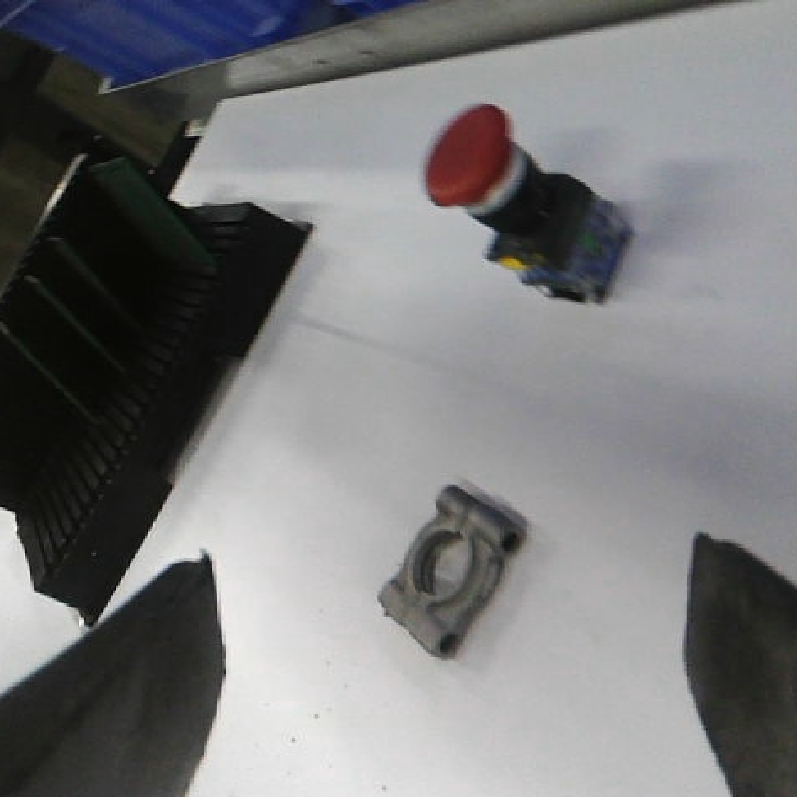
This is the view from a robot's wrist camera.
hand move to the red-capped push button ... Right: 0.6 centimetres, then up: 4.4 centimetres, then forward: 18.8 centimetres.
